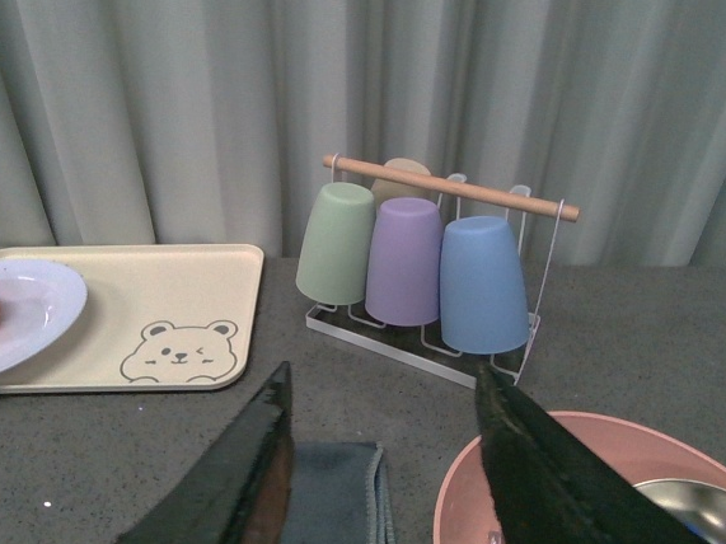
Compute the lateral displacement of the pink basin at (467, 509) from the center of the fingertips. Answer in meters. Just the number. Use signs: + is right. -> 0.075
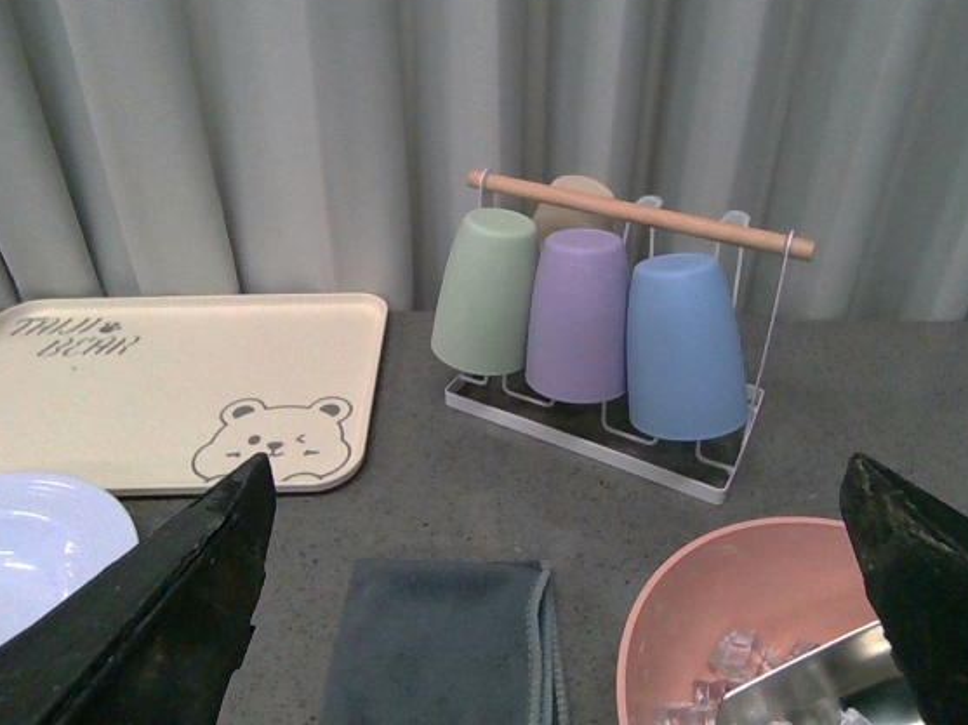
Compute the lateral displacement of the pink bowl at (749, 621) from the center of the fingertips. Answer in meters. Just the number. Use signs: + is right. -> 0.124
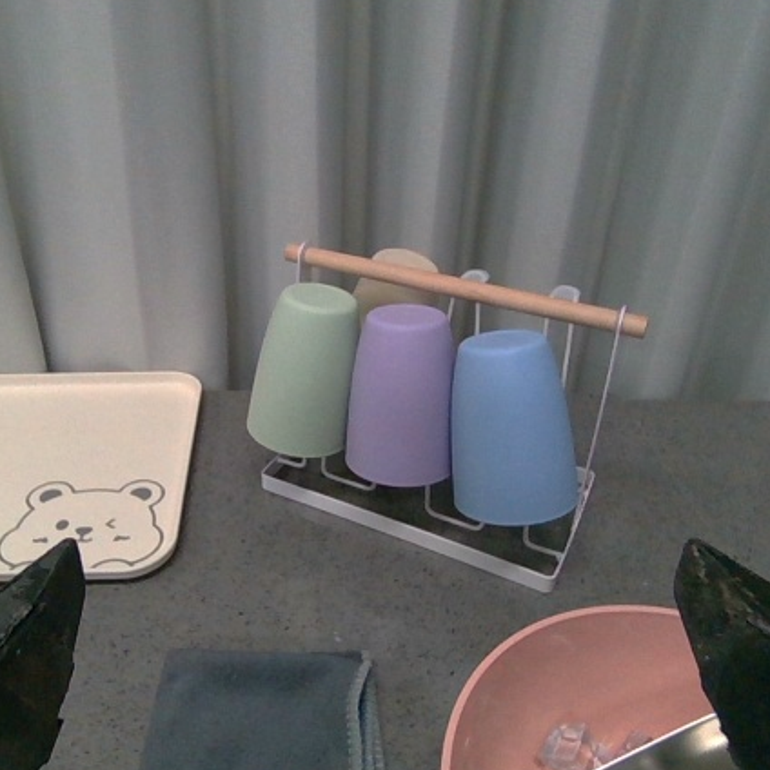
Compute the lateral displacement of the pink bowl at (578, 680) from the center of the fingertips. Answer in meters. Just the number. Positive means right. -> 0.121
